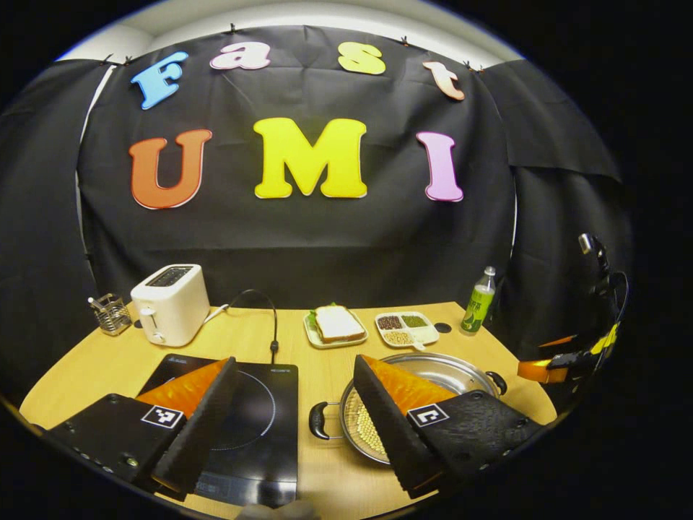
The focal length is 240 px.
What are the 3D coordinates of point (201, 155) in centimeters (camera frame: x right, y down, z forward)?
(-43.2, -38.1, 54.8)

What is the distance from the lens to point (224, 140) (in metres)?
0.558

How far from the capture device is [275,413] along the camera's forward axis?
9.89 inches

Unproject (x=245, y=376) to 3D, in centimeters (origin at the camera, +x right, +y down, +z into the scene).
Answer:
(-16.0, 22.7, 31.7)

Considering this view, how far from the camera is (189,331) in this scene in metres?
0.417

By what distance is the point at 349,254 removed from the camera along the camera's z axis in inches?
28.43

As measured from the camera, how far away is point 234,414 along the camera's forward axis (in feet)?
0.747

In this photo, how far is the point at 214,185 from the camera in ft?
1.914

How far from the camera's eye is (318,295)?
0.737 m

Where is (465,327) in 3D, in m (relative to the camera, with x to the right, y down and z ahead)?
(0.325, 0.196, 0.533)

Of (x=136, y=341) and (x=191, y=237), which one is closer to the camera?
(x=136, y=341)

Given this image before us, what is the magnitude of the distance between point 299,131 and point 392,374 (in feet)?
2.439

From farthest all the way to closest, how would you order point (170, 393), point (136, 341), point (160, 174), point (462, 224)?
point (462, 224) → point (160, 174) → point (136, 341) → point (170, 393)

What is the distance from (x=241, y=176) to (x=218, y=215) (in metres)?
0.154

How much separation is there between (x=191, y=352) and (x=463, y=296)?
0.944 m

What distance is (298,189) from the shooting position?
65.7 cm

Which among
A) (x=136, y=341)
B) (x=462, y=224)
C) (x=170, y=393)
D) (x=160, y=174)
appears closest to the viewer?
(x=170, y=393)

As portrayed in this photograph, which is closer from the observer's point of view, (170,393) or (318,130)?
(170,393)

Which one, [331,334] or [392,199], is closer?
[331,334]

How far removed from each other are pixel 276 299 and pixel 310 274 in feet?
0.482

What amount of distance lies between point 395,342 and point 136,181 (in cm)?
94.9

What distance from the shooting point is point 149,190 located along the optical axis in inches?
20.08

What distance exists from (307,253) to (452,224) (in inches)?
20.76
